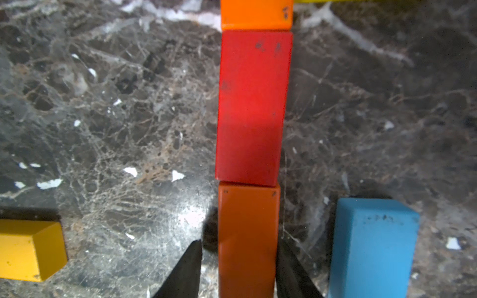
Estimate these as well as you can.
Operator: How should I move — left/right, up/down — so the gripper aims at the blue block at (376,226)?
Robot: 6.2 cm right, 2.8 cm up
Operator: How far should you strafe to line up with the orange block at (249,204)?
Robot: 0.6 cm right
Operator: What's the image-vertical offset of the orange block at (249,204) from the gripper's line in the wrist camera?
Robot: 3.3 cm up
